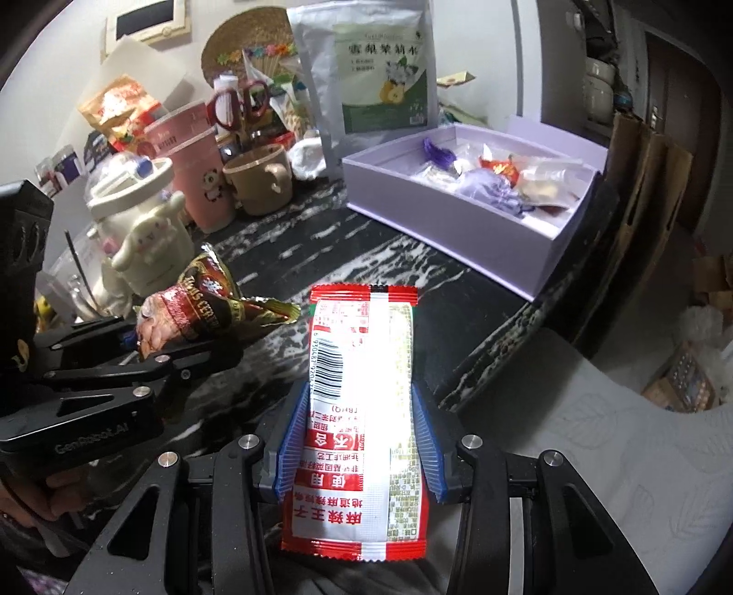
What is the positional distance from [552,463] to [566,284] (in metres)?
0.207

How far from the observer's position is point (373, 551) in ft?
0.251

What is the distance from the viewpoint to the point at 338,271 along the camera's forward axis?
0.239m

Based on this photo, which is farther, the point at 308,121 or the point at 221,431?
the point at 308,121

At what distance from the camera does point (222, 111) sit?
32.5 cm

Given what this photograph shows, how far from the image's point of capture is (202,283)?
12.7 centimetres

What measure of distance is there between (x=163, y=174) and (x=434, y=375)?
0.938ft

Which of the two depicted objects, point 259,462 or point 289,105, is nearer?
point 259,462

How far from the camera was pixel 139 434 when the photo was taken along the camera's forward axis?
6.7cm

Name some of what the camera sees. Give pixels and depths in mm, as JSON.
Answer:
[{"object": "cereal packet", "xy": [197, 311], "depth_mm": 117}]

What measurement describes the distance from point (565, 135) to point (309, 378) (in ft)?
1.961

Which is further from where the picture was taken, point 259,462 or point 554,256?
point 554,256

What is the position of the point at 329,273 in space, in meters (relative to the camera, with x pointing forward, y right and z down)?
(0.239, -0.027, -0.033)

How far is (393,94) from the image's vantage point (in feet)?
0.943

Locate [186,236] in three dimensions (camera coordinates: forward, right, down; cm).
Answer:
(26.1, -19.2, -8.3)

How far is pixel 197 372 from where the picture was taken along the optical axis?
113 mm

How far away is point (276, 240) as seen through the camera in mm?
290

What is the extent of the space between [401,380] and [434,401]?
1.9 cm
